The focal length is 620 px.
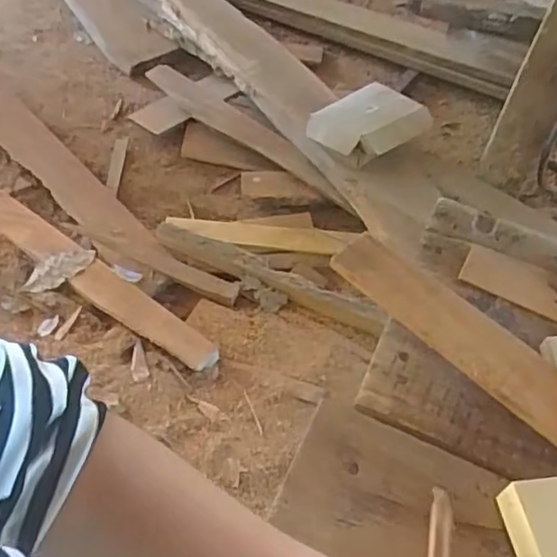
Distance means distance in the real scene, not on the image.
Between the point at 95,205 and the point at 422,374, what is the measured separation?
1.497m

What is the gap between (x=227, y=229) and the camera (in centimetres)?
178.5

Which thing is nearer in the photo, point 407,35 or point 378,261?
point 378,261

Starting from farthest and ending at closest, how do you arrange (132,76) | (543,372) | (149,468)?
(132,76) > (543,372) > (149,468)

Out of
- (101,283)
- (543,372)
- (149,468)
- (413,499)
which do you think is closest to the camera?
(149,468)

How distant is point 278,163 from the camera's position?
72.86 inches

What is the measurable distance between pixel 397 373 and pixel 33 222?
1.401 meters

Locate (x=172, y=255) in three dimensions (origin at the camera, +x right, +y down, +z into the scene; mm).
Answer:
(-276, -60, 1626)

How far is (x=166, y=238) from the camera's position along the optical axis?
1646 mm

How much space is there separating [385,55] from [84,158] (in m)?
1.238

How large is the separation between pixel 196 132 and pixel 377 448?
1.599 meters

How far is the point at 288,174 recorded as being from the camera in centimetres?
185.3

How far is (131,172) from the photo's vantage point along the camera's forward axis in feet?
6.231

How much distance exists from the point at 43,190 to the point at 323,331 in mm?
895

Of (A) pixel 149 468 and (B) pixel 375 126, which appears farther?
(B) pixel 375 126

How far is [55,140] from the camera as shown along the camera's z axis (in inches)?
76.02

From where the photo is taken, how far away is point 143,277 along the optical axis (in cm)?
158.9

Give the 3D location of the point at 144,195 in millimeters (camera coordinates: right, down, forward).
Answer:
(-399, -249, 1855)

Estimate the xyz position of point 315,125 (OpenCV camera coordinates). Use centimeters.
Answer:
(10.8, -44.2, 179.2)

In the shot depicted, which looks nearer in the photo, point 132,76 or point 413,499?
point 413,499

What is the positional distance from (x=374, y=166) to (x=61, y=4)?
143.2 centimetres

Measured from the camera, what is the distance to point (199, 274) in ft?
5.311

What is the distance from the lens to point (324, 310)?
5.220 ft
